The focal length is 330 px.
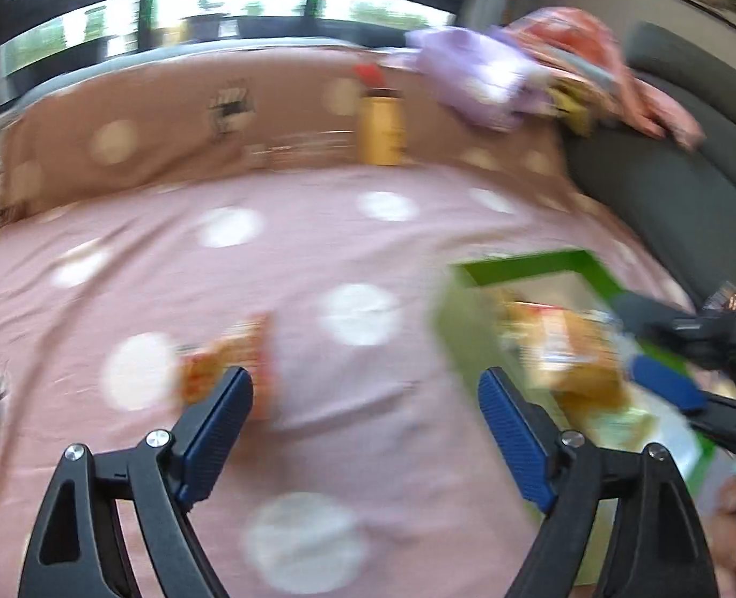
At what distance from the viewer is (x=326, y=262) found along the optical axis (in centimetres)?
33.4

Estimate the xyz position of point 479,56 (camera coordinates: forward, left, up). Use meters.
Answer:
(0.534, -0.241, 0.516)

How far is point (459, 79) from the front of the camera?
489mm

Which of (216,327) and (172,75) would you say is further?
(172,75)

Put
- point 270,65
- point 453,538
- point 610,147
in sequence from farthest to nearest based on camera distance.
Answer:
1. point 610,147
2. point 270,65
3. point 453,538

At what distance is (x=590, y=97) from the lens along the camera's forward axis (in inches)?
20.63

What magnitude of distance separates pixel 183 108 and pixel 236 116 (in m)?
0.09

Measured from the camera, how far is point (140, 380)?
212 mm

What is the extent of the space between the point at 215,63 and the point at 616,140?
0.91 meters

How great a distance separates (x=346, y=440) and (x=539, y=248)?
38.7 centimetres

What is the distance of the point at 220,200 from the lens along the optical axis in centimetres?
38.0

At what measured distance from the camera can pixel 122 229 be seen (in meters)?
0.31

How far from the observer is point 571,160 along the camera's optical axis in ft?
2.27

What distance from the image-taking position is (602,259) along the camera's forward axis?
18.45 inches

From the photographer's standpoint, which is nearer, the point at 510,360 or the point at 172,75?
the point at 510,360

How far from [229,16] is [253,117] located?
32.10 inches

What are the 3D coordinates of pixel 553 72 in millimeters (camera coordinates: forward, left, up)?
(499, -402, 483)

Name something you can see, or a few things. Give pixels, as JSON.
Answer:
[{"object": "orange snack packet", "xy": [228, 362]}]
